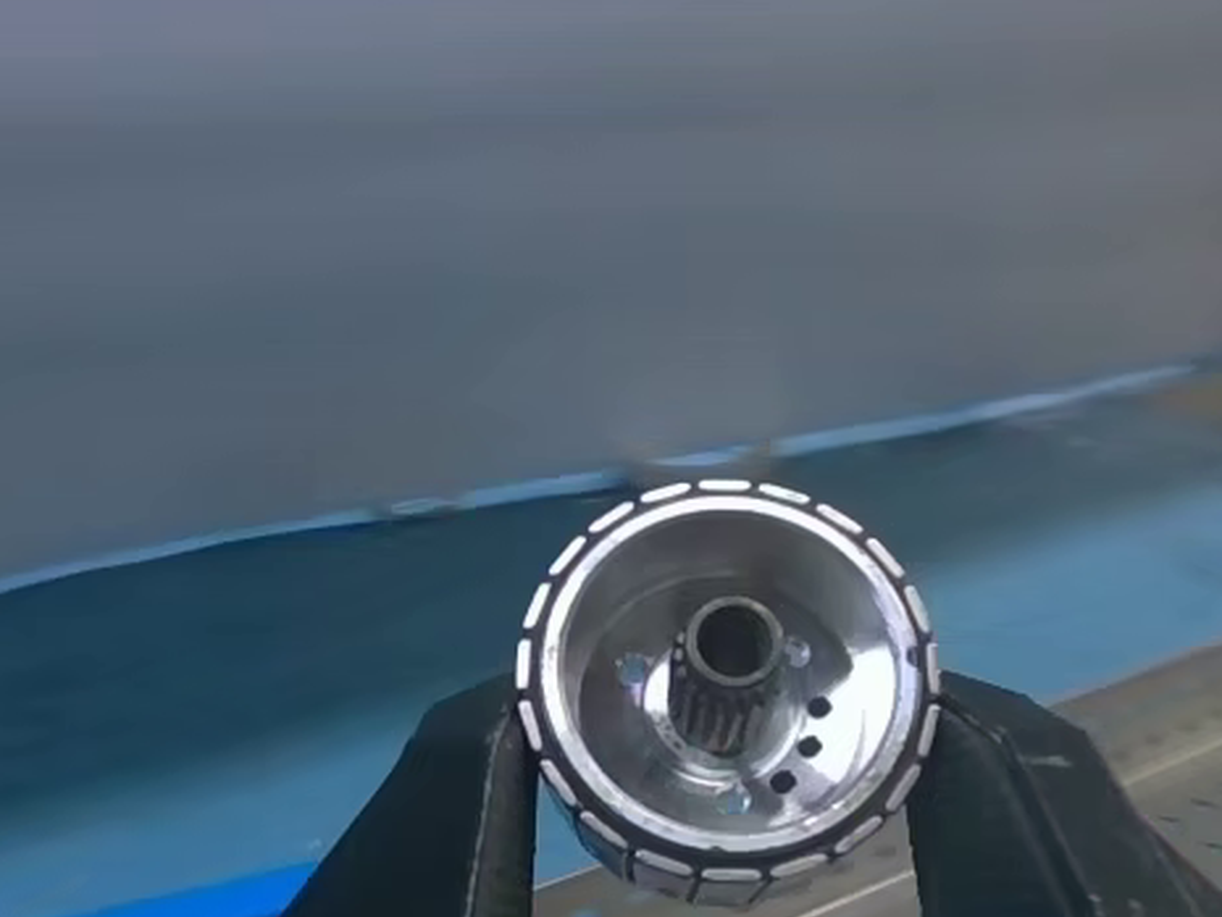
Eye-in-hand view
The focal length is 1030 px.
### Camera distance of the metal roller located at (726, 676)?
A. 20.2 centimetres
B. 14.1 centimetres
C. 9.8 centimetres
C

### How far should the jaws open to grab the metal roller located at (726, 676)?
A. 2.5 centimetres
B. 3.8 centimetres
B

